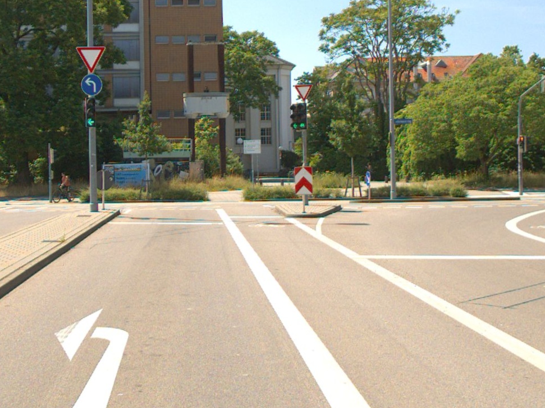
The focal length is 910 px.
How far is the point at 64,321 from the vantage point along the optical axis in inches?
338

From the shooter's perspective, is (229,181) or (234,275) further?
(229,181)

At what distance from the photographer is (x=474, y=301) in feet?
34.5

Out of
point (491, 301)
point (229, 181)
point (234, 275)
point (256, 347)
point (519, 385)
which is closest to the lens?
point (519, 385)

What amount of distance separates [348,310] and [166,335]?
2.33m

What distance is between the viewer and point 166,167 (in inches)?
2520

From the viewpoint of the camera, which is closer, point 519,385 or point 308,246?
point 519,385

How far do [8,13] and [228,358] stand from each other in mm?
59872

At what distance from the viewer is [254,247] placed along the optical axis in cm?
1673

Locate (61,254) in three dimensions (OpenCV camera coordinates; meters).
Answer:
(-3.42, 0.78, 14.56)

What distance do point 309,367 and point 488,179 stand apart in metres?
54.5

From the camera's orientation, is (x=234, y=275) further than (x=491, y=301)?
Yes

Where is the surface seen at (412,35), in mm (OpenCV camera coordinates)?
(11789, -13659, 77002)

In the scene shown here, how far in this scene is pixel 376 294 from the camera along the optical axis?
10959 millimetres

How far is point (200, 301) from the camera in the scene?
402 inches

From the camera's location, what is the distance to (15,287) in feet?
35.2

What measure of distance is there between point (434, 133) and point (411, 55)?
2270 centimetres

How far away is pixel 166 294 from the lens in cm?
1070

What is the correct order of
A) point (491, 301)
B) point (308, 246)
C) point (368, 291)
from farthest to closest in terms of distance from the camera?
point (308, 246), point (368, 291), point (491, 301)

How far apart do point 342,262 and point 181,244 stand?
162 inches

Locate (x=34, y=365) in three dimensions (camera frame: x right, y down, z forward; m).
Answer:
(-1.81, 1.18, 6.87)

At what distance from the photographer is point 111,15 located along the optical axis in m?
66.8

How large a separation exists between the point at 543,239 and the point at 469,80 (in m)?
41.4
